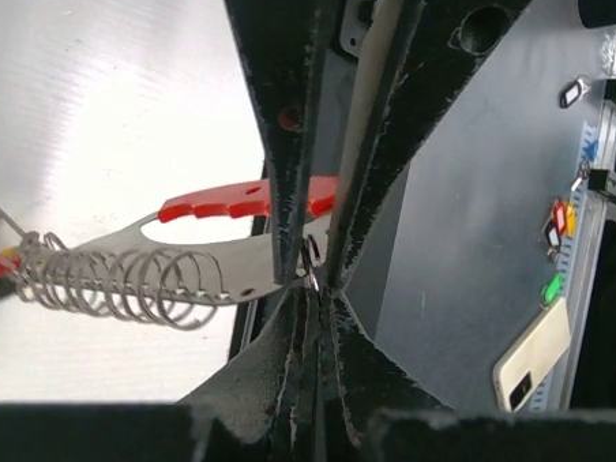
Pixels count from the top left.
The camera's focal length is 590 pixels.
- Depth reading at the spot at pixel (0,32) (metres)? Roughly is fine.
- around 0.31 m
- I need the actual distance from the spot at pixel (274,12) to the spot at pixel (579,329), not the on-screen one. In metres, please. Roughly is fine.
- around 0.83 m
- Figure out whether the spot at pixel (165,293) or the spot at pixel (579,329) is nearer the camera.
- the spot at pixel (165,293)
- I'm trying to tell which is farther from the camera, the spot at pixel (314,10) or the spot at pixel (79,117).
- the spot at pixel (79,117)
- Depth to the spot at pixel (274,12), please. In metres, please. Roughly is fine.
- around 0.10 m
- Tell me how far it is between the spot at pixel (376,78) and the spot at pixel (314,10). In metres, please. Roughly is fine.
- around 0.02 m
